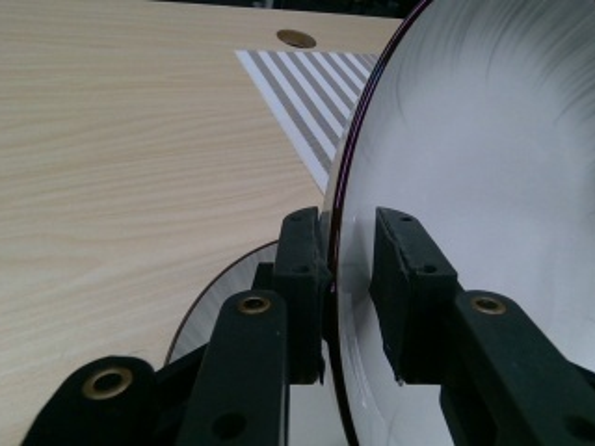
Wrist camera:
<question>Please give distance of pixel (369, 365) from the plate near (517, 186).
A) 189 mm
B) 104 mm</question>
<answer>B</answer>
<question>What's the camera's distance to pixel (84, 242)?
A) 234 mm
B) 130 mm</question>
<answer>A</answer>
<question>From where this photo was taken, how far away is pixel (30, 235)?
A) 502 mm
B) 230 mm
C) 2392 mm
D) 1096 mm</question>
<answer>B</answer>
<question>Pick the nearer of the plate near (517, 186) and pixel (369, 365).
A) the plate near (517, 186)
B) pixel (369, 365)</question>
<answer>B</answer>
